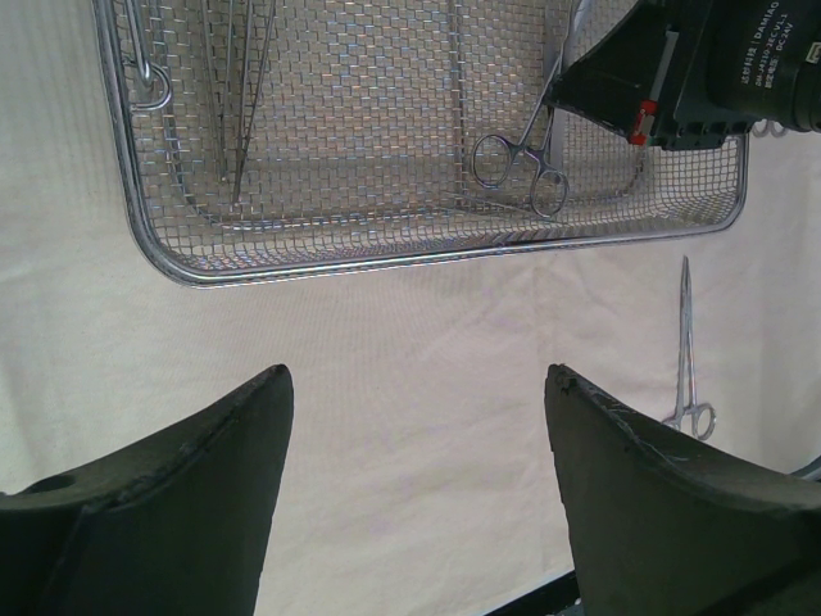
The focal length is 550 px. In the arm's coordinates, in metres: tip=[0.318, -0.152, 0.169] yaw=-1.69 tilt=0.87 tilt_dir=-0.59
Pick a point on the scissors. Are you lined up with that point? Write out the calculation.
Scissors: at (686, 407)
Where the gripper would land if lowered straight down: (280, 310)
Offset right in the image: about 0.330 m
Offset up in the image: about -0.106 m
Image right, in the arm's axes = (cos(yaw), sin(yaw)) = (cos(-1.69), sin(-1.69)) = (-0.119, -0.993)
Image up, in the arm's axes = (-sin(yaw), cos(yaw)) = (0.993, -0.119)
Move = offset right * image right + offset up * image up = 0.330 * (-0.119, -0.993) + (-0.106) * (0.993, -0.119) = (-0.145, -0.315) m
Target = tip + move = (0.318, -0.152) + (-0.145, -0.315) = (0.173, -0.467) m
Length of the move = sqrt((-0.145)^2 + (-0.315)^2) = 0.347 m
Lined up (within 0.02 m)? 0.347 >= 0.02, so no
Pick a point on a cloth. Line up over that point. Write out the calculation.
Cloth: at (51, 352)
Where the gripper would land if lowered straight down: (280, 310)
Offset right in the image: about -0.102 m
Offset up in the image: about -0.012 m
Image right, in the arm's axes = (cos(yaw), sin(yaw)) = (cos(-1.69), sin(-1.69)) = (-0.119, -0.993)
Image up, in the arm's axes = (-sin(yaw), cos(yaw)) = (0.993, -0.119)
Move = offset right * image right + offset up * image up = -0.102 * (-0.119, -0.993) + (-0.012) * (0.993, -0.119) = (0.000, 0.103) m
Target = tip + move = (0.318, -0.152) + (0.000, 0.103) = (0.318, -0.049) m
Length of the move = sqrt(0.000^2 + 0.103^2) = 0.103 m
Lined up before the move (within 0.02 m)? 0.103 >= 0.02, so no
